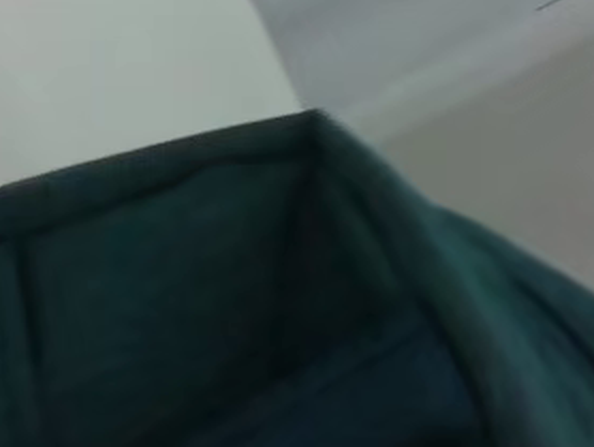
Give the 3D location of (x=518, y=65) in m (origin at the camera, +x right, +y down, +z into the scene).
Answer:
(0.231, -0.166, 1.372)

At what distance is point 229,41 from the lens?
0.767 meters

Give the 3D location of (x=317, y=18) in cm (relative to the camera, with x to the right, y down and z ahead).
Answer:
(1.5, -15.1, 95.3)

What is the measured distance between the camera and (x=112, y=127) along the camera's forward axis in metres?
0.570

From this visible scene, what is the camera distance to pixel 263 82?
796mm

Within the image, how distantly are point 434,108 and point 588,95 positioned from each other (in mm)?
160

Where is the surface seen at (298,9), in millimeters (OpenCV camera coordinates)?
(1, -152, 918)

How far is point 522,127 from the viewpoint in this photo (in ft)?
4.637

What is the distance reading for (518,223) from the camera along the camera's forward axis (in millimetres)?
1423

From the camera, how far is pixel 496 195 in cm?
142.7

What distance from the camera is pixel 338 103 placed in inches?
49.29

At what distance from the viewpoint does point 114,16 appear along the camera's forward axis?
0.629 meters

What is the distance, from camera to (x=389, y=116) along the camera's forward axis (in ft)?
4.528
